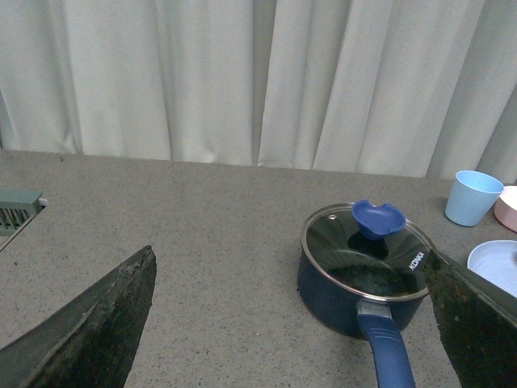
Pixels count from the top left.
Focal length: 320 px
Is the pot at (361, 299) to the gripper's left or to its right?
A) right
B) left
A
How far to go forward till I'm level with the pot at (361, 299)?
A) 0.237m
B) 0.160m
B
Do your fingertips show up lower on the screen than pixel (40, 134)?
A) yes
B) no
A
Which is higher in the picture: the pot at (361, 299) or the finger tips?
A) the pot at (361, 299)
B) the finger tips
B
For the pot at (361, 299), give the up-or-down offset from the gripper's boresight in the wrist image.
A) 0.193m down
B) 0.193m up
A
